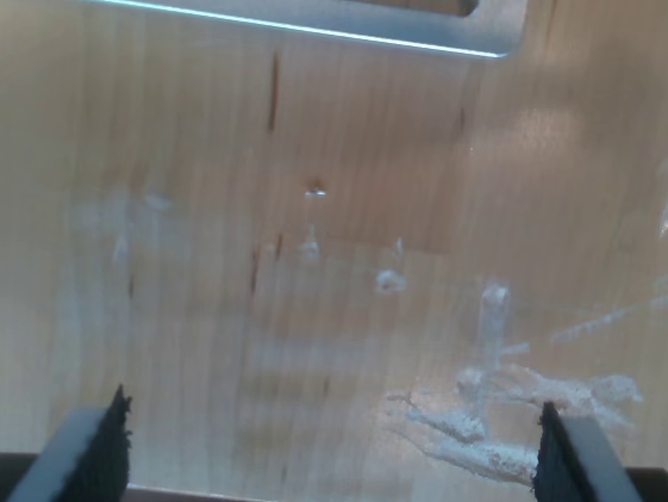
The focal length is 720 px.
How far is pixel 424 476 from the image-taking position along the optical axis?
0.587ft

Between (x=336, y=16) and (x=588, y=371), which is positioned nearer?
(x=336, y=16)

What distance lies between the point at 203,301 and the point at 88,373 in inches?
1.27

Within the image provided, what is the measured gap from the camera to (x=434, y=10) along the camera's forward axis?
149 millimetres

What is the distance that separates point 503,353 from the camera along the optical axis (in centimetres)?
17.2

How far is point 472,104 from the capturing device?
159 millimetres

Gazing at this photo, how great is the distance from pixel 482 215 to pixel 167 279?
74mm

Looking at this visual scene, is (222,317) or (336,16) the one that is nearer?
(336,16)

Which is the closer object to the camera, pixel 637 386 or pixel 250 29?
pixel 250 29

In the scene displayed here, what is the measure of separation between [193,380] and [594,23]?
121 mm

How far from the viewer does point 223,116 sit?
0.520 ft

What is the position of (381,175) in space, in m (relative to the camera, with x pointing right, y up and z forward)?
(0.011, 0.017, 0.162)

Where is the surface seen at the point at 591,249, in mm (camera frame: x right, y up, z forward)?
(59, 0, 167)

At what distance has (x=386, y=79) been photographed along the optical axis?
15.7 cm

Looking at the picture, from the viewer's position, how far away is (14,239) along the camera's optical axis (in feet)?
0.540

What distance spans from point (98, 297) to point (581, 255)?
0.111 meters

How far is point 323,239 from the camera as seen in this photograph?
165 millimetres

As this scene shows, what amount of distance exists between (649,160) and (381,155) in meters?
0.060

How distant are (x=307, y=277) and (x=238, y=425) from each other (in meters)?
0.040

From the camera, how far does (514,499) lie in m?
0.181

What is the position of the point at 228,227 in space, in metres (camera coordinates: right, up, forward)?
(-0.024, 0.005, 0.164)
